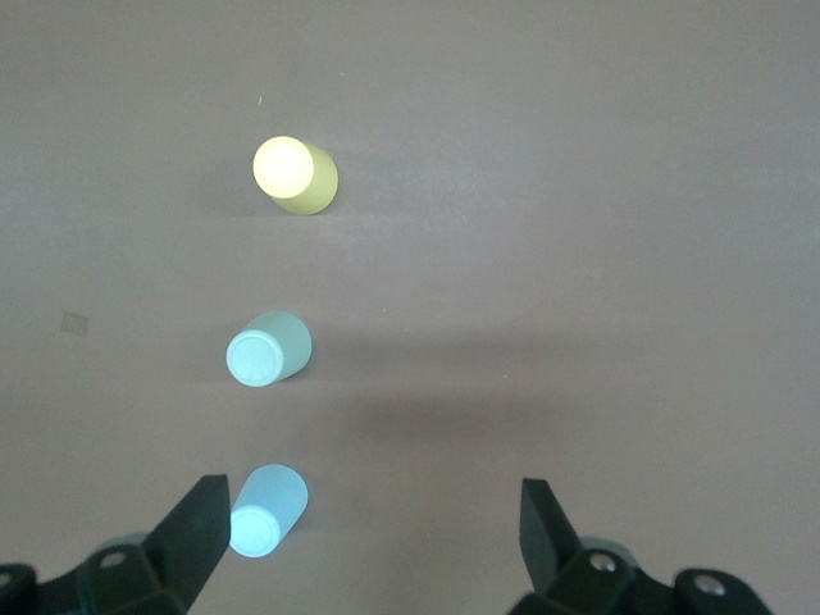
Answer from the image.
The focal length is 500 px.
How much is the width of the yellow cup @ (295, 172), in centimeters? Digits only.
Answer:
6.3
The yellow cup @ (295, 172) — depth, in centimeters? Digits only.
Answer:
45.4
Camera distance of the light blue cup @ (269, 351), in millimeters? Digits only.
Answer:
471
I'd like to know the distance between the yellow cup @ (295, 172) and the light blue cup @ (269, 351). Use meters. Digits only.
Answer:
0.169
